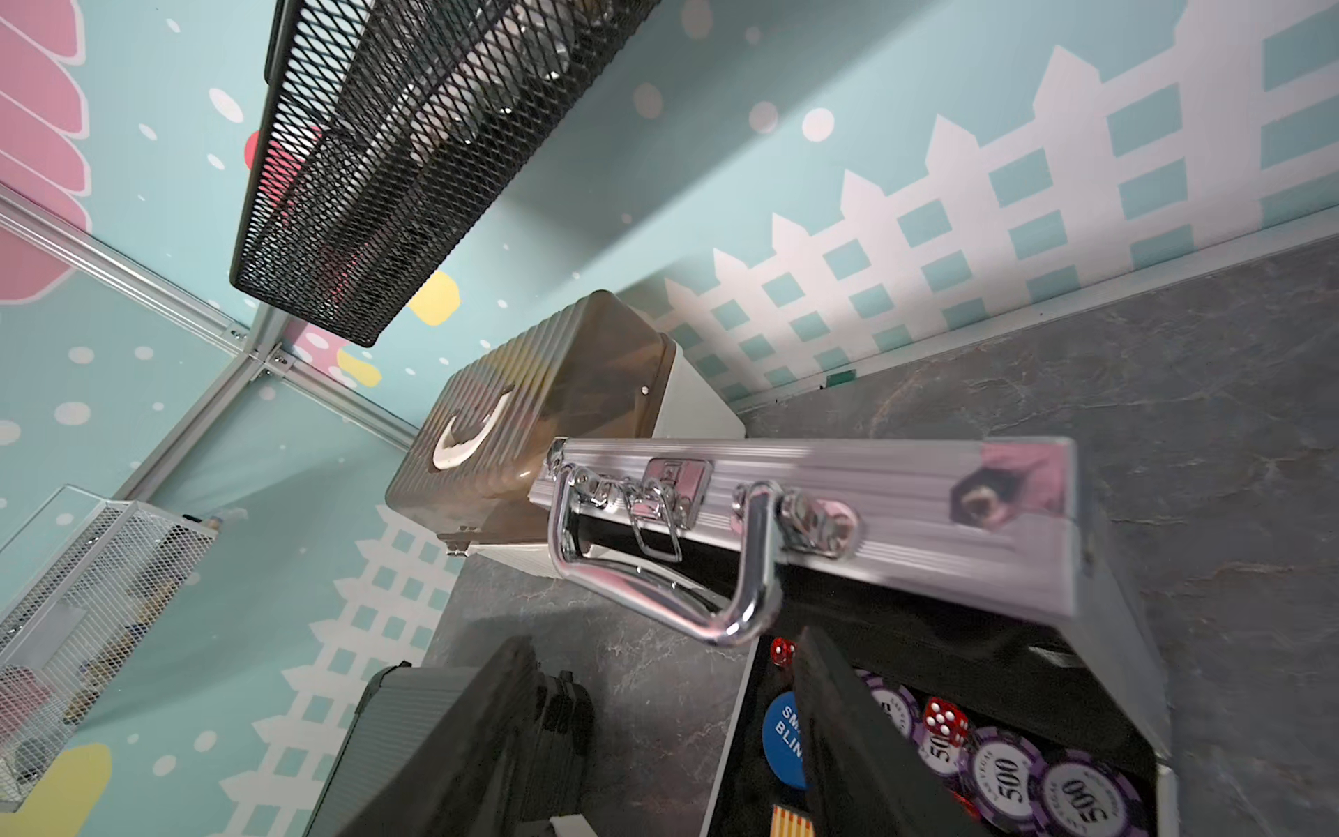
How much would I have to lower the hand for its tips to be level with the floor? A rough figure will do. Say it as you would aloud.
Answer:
Two hundred sixty-five millimetres
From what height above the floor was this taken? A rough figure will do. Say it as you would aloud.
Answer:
Three hundred forty-three millimetres
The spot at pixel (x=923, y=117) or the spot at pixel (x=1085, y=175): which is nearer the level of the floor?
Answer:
The spot at pixel (x=1085, y=175)
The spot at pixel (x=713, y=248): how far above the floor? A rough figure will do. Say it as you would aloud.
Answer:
One hundred sixty millimetres
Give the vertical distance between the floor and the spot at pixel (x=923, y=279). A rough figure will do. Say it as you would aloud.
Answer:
Forty millimetres
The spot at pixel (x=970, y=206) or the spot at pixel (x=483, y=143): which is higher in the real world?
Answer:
The spot at pixel (x=483, y=143)
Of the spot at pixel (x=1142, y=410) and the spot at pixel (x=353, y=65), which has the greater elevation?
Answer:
The spot at pixel (x=353, y=65)
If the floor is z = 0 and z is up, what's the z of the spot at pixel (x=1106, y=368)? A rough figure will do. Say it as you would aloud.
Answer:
Zero millimetres
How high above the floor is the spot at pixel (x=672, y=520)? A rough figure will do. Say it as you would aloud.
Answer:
Two hundred forty-eight millimetres
